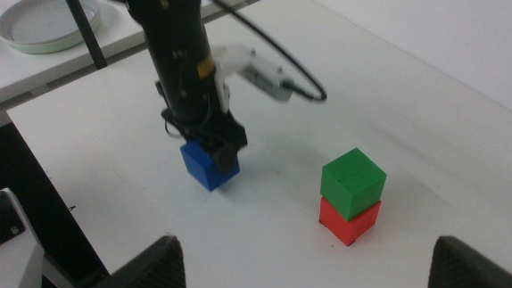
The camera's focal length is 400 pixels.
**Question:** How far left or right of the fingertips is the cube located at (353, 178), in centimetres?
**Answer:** 6.4 right

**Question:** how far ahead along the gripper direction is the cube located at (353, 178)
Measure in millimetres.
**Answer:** 286

